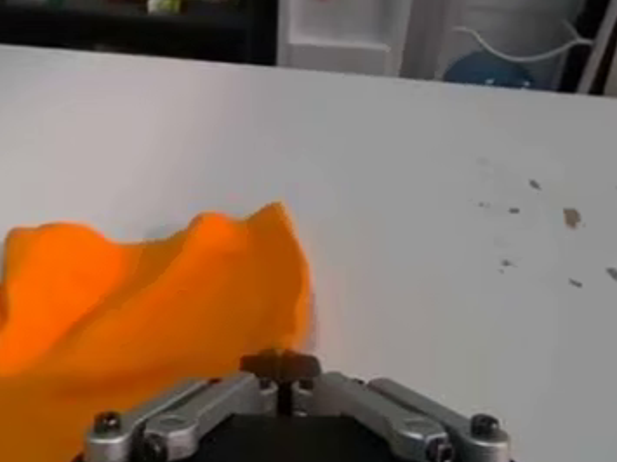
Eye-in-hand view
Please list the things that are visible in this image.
The image shows an orange cloth, a white surface with some small dark marks or flakes, a metal gripper, and some blurry items in the background.
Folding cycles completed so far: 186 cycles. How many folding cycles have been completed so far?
A total of 186 folding cycles have been completed so far.
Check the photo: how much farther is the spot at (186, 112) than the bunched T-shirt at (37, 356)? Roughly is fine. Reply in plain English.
It's 16 centimeters farther away.
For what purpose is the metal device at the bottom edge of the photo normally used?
Gripping and picking up objects
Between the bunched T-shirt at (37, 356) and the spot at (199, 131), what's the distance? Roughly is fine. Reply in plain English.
About 19 centimeters, straight-line.
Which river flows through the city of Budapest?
The Danube
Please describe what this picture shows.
A robotic gripper is positioned at the edge of a rumpled orange cloth lying on a white surface, with dark and pale items blurred in the background.
